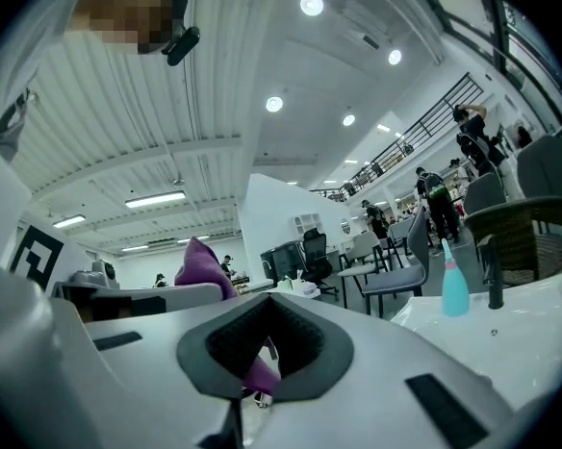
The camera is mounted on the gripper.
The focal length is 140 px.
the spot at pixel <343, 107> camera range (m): 4.5
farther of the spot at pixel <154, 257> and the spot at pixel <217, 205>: spot at pixel <154, 257>
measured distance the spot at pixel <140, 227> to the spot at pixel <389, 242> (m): 5.7
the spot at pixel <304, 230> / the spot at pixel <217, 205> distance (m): 2.4
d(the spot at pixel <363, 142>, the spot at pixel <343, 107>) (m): 2.0
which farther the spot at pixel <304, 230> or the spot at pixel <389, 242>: spot at pixel <304, 230>
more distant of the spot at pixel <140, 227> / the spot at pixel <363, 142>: spot at pixel <363, 142>
